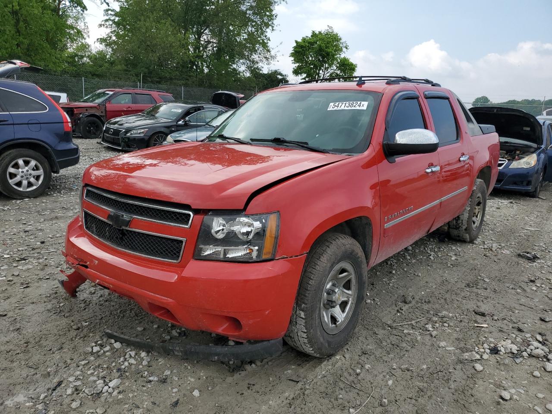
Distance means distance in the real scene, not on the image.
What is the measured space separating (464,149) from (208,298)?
345 centimetres

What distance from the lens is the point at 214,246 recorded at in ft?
7.31

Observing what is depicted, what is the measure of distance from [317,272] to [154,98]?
51.4ft

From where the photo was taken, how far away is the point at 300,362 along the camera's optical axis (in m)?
2.76

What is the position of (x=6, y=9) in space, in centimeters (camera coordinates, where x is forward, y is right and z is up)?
(2236, -1440, 1053)

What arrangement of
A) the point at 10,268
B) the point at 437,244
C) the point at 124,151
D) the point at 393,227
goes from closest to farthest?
the point at 393,227, the point at 10,268, the point at 437,244, the point at 124,151

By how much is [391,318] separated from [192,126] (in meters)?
9.18

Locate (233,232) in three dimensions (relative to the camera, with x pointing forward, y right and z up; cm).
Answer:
(222, -22, -13)

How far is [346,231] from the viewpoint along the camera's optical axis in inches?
114

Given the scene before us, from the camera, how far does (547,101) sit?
1107 inches

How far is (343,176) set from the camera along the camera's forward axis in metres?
2.67

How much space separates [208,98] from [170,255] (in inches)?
1130

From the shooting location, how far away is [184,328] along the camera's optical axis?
3111mm

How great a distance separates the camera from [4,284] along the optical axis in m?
3.62

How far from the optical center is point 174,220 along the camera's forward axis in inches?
90.9

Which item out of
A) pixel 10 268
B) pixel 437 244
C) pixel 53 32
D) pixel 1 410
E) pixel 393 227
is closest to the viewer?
pixel 1 410

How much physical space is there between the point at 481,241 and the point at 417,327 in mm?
2830

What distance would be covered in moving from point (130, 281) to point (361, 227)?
157 cm

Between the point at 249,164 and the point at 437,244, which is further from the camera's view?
the point at 437,244

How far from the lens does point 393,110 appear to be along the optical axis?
3387 millimetres

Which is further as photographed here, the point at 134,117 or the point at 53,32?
the point at 53,32

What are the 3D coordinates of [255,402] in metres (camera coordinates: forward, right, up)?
(2.37, -0.12, -1.11)

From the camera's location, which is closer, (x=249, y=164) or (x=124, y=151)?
(x=249, y=164)
